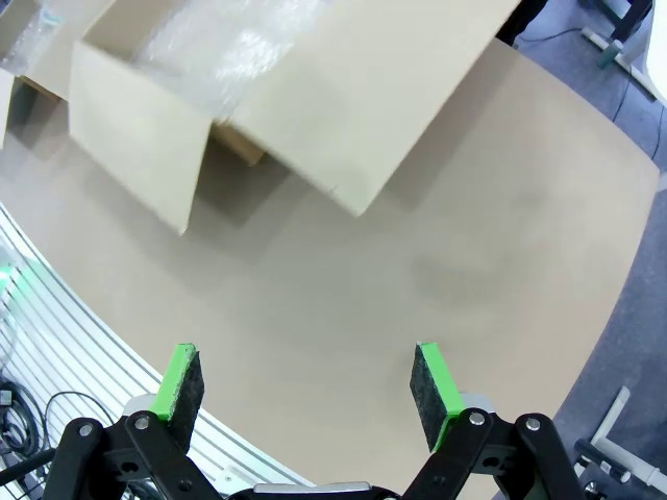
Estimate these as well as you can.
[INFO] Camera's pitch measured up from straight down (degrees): 7°
